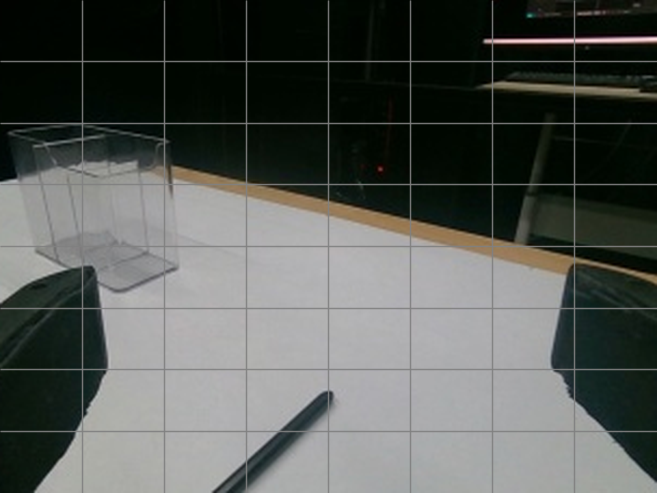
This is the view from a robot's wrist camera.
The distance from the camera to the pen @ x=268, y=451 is 20.2cm.
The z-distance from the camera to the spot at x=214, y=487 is 18.8cm.
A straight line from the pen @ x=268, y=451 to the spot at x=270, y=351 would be 8.0cm long.
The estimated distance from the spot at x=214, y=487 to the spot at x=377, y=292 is 19.5cm.
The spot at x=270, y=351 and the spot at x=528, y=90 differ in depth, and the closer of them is the spot at x=270, y=351.
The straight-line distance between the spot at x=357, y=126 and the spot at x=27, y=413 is 192.0cm.
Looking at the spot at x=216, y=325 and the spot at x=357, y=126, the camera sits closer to the spot at x=216, y=325.
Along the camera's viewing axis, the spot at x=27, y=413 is 6.2cm out.
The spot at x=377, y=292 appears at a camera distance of 35.3cm.
